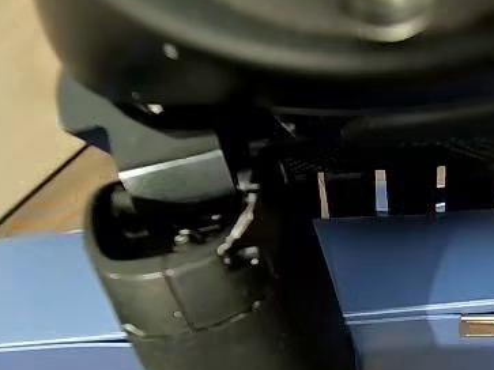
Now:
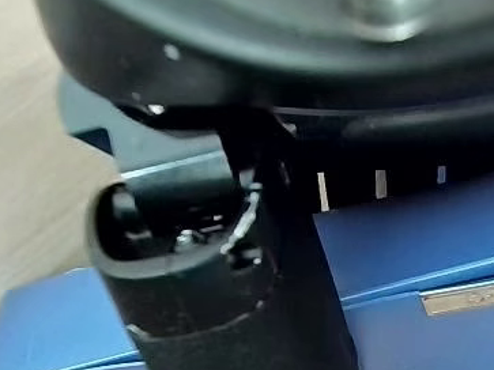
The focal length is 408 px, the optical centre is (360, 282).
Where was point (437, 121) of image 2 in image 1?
on the gripper
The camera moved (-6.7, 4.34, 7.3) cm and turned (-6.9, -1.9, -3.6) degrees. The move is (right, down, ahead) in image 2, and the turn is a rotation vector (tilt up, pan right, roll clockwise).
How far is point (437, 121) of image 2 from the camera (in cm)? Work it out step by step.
Same point in image 1: it moves with the camera, so can't triangulate
Estimated depth ~ 6.5 cm
